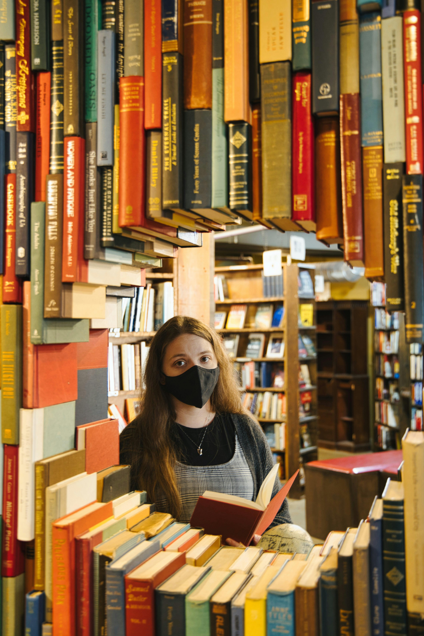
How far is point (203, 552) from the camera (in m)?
0.979
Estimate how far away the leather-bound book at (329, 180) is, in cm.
82.6
